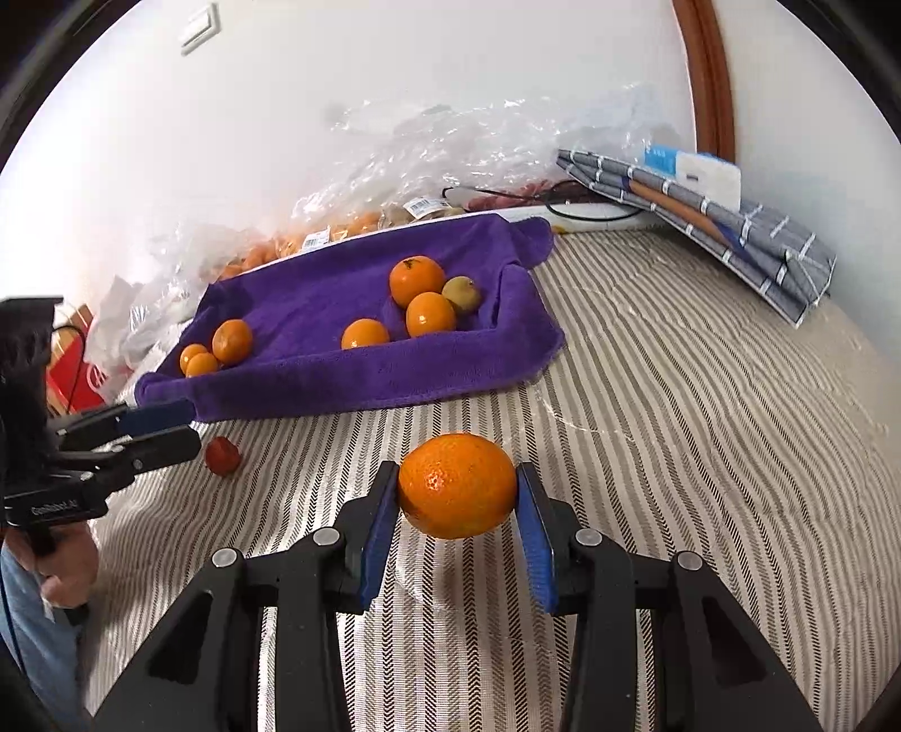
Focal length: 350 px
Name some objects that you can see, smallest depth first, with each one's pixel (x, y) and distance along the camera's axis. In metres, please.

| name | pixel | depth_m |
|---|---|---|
| small red fruit | [222, 458] | 0.178 |
| yellow-green fruit | [465, 298] | 0.223 |
| purple towel | [297, 309] | 0.318 |
| clear plastic bag | [400, 166] | 0.414 |

